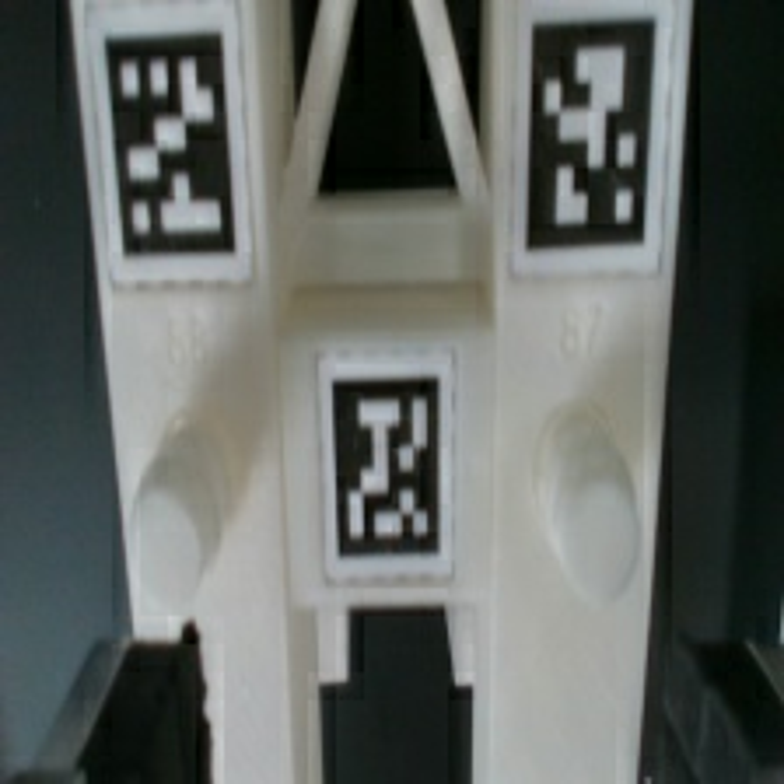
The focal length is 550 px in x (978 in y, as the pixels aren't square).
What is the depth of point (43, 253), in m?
0.197
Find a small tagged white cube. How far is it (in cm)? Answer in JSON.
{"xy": [386, 421], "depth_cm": 9.7}
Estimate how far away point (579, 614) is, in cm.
10.1
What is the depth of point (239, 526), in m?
0.100
